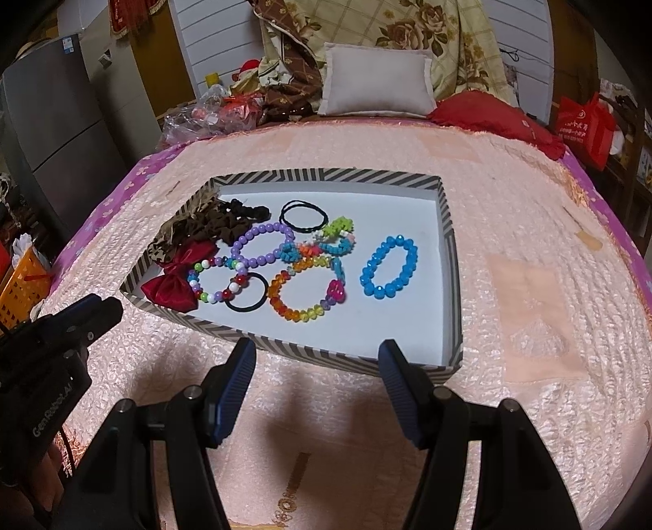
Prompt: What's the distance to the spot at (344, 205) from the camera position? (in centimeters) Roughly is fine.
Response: About 29 cm.

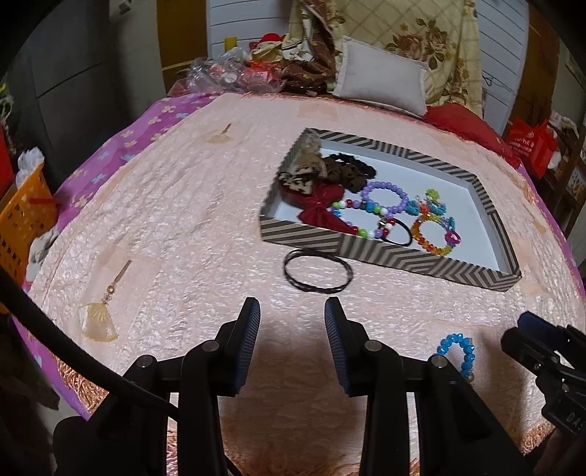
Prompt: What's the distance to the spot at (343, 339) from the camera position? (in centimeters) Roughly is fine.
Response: About 8 cm.

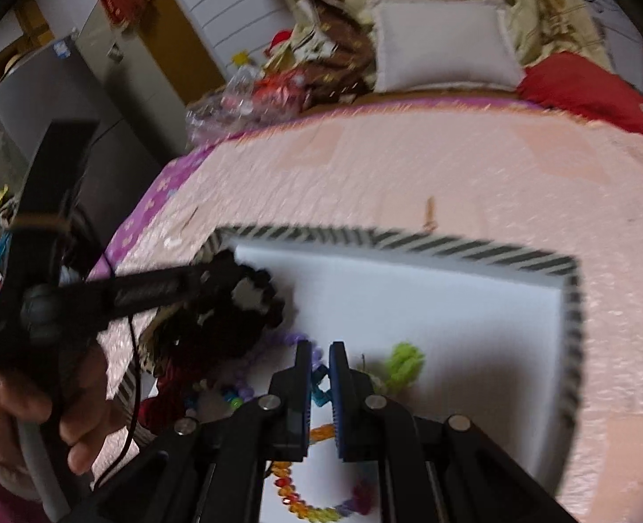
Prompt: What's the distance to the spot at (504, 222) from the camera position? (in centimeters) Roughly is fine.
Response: About 19 cm.

